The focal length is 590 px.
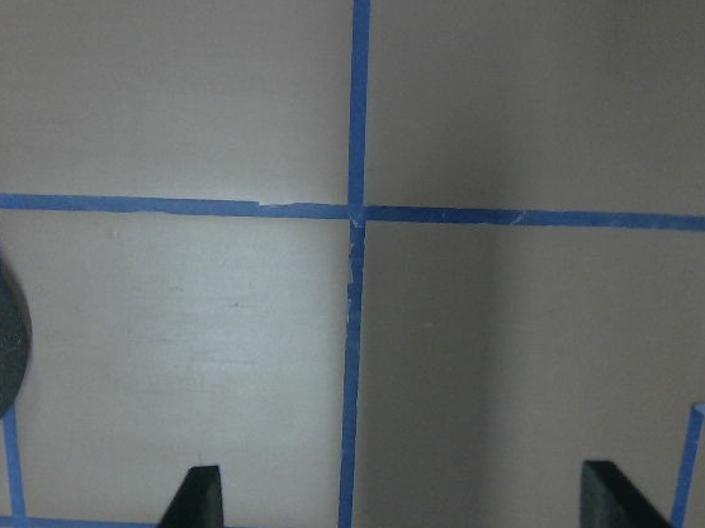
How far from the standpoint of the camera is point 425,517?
0.431 meters

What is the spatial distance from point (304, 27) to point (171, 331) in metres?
0.216

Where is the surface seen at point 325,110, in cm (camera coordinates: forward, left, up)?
(36.4, 1.7, 9.5)

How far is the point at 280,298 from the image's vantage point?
15.49 inches

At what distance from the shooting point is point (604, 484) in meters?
0.132

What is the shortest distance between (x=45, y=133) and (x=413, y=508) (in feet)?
1.177

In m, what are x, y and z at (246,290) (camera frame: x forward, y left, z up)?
(0.393, 0.071, -0.018)

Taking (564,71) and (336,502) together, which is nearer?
(564,71)

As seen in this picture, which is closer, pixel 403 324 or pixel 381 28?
pixel 381 28

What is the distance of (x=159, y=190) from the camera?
0.378 metres

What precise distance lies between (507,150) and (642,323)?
0.150 meters

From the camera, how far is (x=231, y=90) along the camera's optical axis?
14.26 inches

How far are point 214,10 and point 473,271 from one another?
8.98 inches

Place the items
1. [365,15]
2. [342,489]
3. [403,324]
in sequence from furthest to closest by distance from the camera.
[342,489], [403,324], [365,15]

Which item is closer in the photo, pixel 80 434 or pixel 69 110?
pixel 69 110

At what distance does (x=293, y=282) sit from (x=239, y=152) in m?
0.091

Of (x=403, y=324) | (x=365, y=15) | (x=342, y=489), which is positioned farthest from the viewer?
(x=342, y=489)

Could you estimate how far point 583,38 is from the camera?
35.2 centimetres

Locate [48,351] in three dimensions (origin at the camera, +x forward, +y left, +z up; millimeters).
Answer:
(405, 210, -60)

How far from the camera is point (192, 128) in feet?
1.207

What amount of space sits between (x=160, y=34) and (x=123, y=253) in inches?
5.53

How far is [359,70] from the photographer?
35.8 centimetres

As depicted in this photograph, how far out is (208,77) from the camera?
0.361 meters
